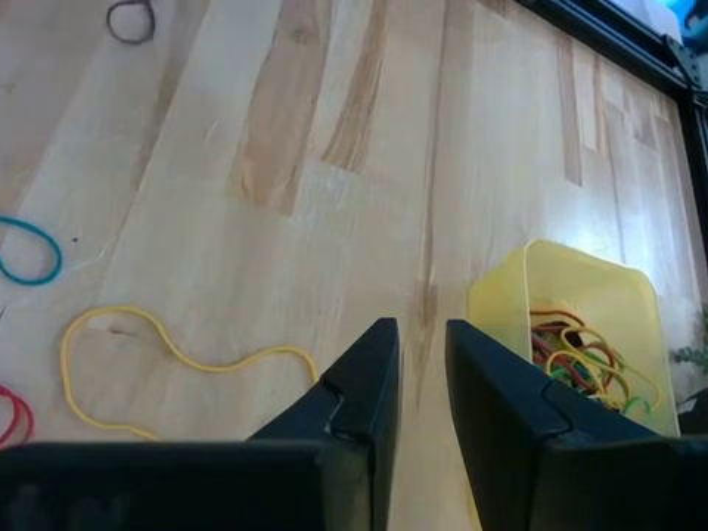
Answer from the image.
The surface at (449, 75) appears at a camera distance of 413 millimeters.
The surface at (618, 425) has a depth from the camera of 61 millimeters.
Of the two, the surface at (90, 263) and the surface at (463, 306), the farther is the surface at (463, 306).
In this image, the depth of the surface at (427, 490) is roughly 285 millimeters.
